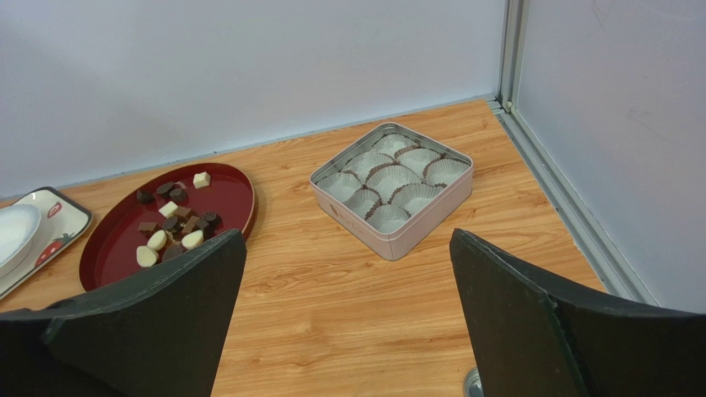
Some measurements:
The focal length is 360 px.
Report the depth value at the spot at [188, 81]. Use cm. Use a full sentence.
From the viewpoint of this photo, the spot at [188, 81] is 66.2 cm away.
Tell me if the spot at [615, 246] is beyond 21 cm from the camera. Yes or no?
yes
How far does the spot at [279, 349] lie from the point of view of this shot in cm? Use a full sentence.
In camera coordinates, the spot at [279, 349] has a depth of 42.6 cm.
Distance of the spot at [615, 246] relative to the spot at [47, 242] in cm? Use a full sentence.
In the real scene, the spot at [47, 242] and the spot at [615, 246] are separated by 94.4 cm, point to point.
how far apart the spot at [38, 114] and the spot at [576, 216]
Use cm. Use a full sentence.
A straight line from the spot at [38, 114] to the spot at [576, 216] would be 97.6 cm long.
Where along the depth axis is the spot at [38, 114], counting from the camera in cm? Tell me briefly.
The depth at the spot at [38, 114] is 69.5 cm.
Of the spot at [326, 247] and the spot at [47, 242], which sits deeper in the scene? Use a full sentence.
When the spot at [326, 247] and the spot at [47, 242] are compared by camera distance, the farther is the spot at [47, 242].
